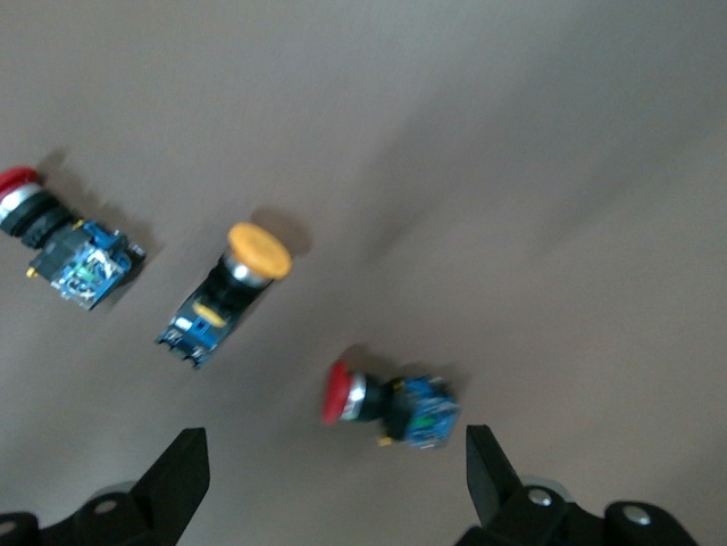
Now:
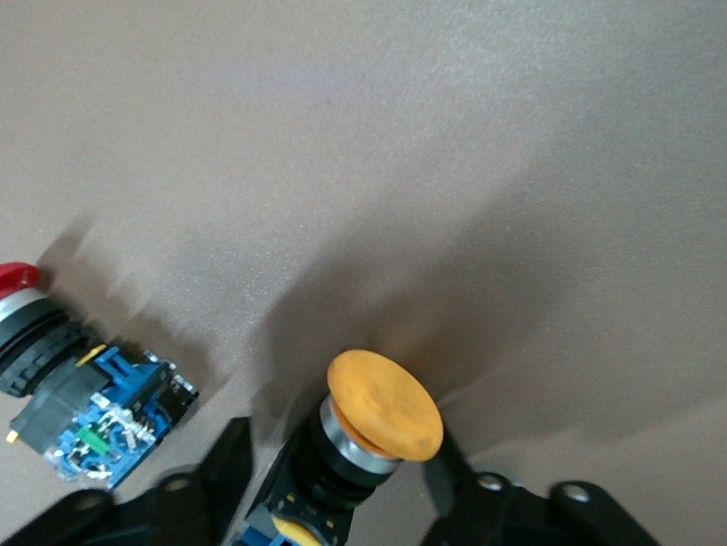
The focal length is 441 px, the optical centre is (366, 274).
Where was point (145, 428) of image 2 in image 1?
[116, 265]
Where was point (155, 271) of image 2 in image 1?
[117, 177]
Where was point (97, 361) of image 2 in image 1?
[83, 227]
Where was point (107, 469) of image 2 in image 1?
[92, 290]
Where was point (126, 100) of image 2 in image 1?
[99, 70]
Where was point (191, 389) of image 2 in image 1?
[140, 252]
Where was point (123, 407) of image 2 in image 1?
[102, 252]
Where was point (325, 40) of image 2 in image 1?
[222, 47]
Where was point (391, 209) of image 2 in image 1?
[260, 145]
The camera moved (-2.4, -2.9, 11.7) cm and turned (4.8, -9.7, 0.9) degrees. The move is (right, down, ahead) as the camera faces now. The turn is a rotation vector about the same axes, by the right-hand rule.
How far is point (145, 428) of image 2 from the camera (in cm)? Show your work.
Match in image 1: (116, 265)
Lens distortion: small
With the camera's turn undone = (116, 265) rotated by (-4.8, 9.7, -0.9) degrees = (207, 304)
Parallax in y = 304 − 428 = -124 px
Pixels from centre = 304 − 274 = 30 px
Depth = (focal length × move down − pixels from centre × move ahead) / parallax = (441 × (-2.9) − 30 × 11.7) / (-124) = (-1278.9 − 351) / (-124) = -1629.9 / (-124) = 13.1 cm
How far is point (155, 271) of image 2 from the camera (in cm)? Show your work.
Match in image 1: (117, 177)
Lens distortion: small
With the camera's turn undone = (117, 177) rotated by (-4.8, 9.7, -0.9) degrees = (209, 224)
Parallax in x = 209 − 155 = 54 px
Pixels from centre = 209 − 366 = -157 px
Depth = (focal length × move right − pixels from centre × move ahead) / parallax = (441 × (-2.4) − (-157) × 11.7) / 54 = (-1058.4 − (-1836.9)) / 54 = 778.5 / 54 = 14.4 cm
